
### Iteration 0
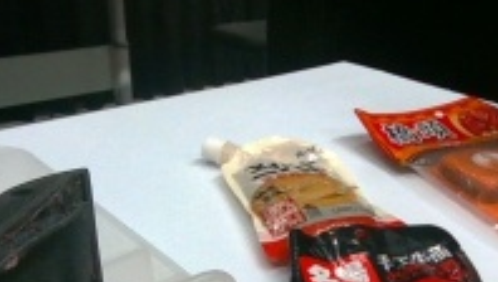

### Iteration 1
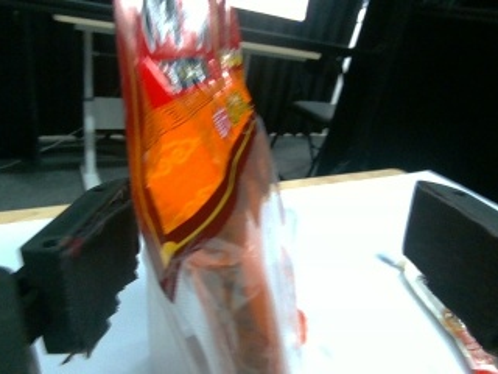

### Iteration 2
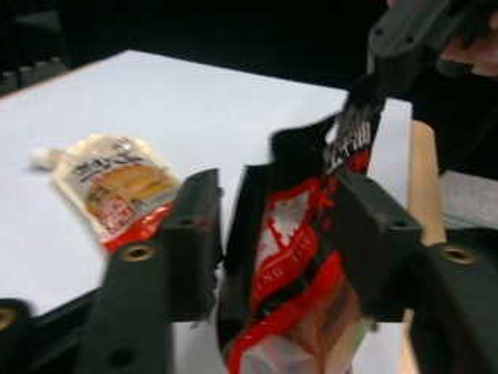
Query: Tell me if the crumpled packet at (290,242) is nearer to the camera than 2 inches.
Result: Nope.
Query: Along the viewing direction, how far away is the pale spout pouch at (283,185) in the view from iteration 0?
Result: 14.3 inches.
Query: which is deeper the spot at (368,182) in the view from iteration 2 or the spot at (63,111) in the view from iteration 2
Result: The spot at (63,111) in the view from iteration 2.
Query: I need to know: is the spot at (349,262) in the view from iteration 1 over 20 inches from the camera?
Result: Nope.
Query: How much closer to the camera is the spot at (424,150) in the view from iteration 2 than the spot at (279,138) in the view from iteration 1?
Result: 89.6 inches.
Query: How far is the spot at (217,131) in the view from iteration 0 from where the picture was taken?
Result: 19.9 inches.
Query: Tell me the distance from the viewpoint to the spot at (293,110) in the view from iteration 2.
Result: 18.2 inches.
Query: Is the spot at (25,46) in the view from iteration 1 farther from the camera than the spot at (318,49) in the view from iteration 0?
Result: Nope.
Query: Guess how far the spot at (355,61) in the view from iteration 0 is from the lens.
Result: 63.0 inches.
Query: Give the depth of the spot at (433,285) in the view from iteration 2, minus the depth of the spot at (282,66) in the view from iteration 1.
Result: -92.6 inches.
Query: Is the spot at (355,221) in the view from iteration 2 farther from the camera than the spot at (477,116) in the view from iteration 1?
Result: Nope.
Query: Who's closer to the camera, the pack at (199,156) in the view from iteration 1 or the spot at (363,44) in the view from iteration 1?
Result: The pack at (199,156) in the view from iteration 1.
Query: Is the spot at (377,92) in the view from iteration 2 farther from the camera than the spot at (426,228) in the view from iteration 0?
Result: Nope.
